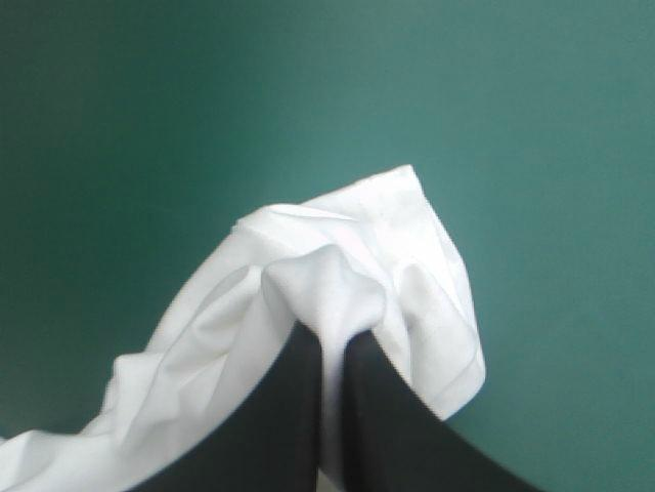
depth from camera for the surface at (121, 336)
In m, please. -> 0.210 metres
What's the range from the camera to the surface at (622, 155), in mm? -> 209 millimetres
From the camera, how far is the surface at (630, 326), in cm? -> 19.7 centimetres
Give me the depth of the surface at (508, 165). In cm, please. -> 21.2 centimetres
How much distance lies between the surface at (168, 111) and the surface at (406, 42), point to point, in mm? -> 111 millimetres
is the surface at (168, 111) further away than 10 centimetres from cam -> yep
